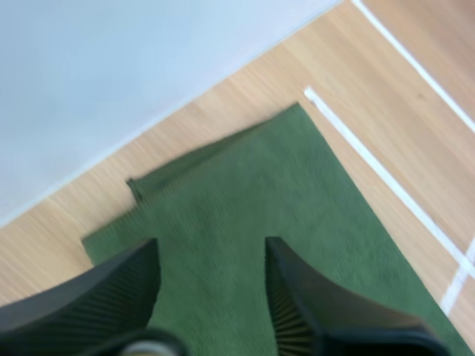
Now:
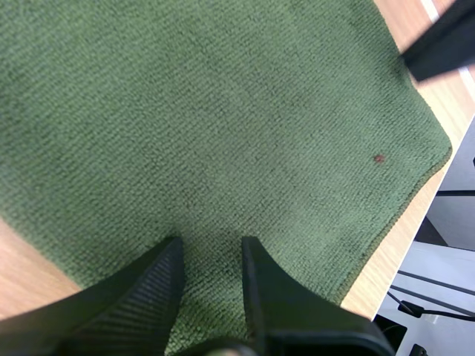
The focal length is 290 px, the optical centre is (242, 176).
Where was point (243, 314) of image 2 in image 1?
out of view
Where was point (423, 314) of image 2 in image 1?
out of view
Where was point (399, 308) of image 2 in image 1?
out of view
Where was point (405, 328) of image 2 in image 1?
out of view
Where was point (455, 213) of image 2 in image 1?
out of view
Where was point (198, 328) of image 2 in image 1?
out of view
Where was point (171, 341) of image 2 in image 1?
out of view
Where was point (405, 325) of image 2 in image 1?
out of view
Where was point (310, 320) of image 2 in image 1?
on the gripper
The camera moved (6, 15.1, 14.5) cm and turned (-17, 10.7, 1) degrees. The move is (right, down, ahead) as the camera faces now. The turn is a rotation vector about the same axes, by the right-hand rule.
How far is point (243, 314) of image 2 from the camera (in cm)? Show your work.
Match in image 1: out of view, so can't triangulate
Estimated depth: about 12.8 cm
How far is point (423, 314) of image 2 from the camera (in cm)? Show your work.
Match in image 1: out of view, so can't triangulate
Estimated depth: about 53.4 cm
